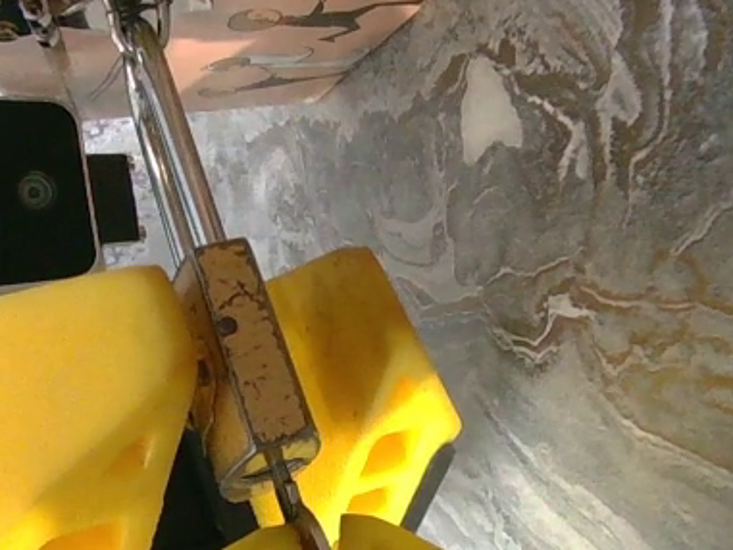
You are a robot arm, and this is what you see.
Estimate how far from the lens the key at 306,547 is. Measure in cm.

8.4 cm

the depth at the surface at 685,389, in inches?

3.6 in

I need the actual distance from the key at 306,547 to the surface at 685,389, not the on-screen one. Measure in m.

0.048 m

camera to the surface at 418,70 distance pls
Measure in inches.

6.1 in

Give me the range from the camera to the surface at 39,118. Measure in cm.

14.6 cm

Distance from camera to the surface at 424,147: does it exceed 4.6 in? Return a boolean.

true

